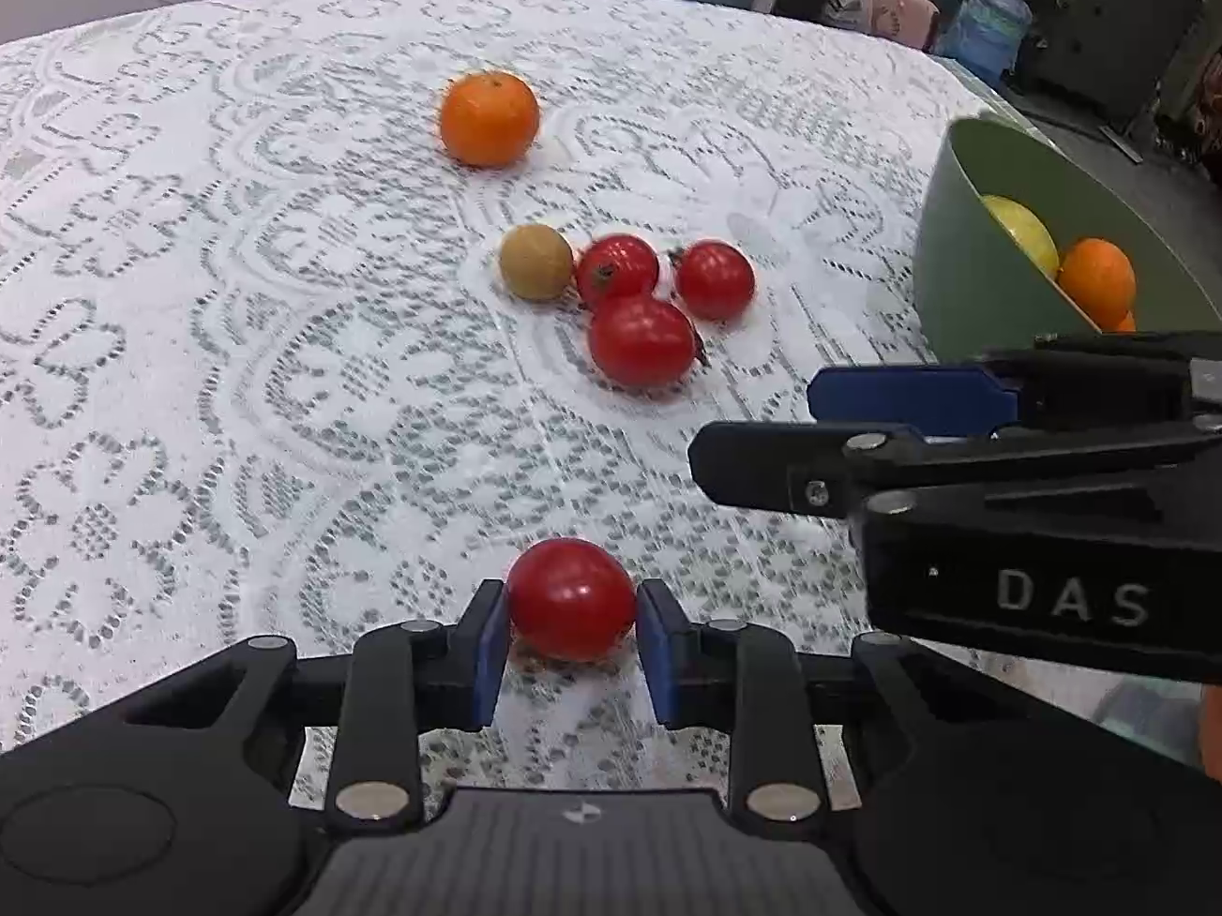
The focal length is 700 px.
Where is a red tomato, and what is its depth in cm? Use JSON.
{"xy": [571, 597], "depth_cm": 15.0}
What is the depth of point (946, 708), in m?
0.080
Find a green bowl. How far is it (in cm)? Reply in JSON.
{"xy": [966, 246], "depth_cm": 22.6}
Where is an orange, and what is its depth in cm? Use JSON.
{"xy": [490, 117], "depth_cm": 26.6}
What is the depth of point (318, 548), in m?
0.176
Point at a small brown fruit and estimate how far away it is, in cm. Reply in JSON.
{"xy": [535, 262], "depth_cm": 23.3}
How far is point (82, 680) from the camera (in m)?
0.137
